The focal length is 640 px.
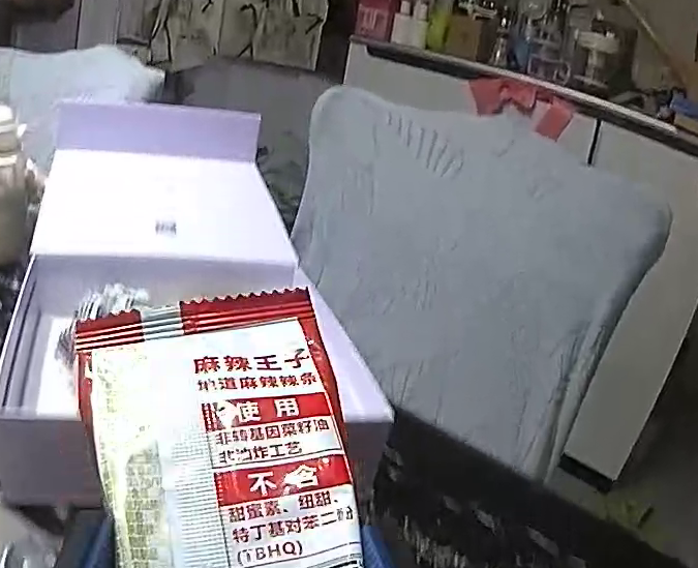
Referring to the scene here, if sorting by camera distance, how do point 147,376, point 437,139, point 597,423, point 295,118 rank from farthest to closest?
point 295,118 > point 597,423 > point 437,139 > point 147,376

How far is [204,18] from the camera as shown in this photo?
2240 mm

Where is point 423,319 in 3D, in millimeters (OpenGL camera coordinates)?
(84, -38, -711)

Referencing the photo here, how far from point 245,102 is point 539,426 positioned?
2.115 m

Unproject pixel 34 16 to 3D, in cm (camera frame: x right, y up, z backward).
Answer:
(-116.5, 109.5, -211.4)

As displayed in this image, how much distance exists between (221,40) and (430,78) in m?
1.042

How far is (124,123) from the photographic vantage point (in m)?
0.639

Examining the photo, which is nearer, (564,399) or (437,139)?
(564,399)

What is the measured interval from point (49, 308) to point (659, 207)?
59.2cm

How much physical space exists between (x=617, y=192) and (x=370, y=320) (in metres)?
0.319

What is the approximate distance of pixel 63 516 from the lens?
29.2 cm

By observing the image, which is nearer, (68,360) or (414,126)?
(68,360)

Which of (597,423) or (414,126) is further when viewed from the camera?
(597,423)

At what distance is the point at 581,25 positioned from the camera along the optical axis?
1.723m

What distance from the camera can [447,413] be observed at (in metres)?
0.680

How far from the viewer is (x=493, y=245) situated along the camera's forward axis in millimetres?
699

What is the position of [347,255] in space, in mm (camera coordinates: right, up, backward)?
(-1, 34, -757)

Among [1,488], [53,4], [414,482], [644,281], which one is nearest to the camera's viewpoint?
[1,488]

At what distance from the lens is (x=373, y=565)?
105 millimetres

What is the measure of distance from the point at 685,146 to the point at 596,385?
2.225ft

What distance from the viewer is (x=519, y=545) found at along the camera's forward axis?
1.173 ft

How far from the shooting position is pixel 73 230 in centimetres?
49.3

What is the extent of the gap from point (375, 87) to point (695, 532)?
159.8 centimetres
